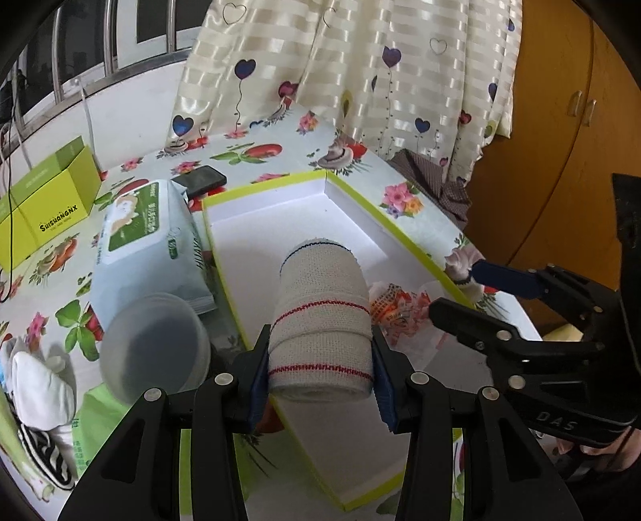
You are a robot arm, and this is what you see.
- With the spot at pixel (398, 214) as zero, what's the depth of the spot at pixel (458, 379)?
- Approx. -4.9 inches.
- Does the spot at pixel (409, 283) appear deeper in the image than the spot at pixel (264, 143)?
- No.
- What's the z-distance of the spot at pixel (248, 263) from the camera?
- Approx. 8.6 inches.
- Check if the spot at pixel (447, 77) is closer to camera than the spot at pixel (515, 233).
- Yes.
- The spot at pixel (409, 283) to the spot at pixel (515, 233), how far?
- Approx. 31.3 inches.
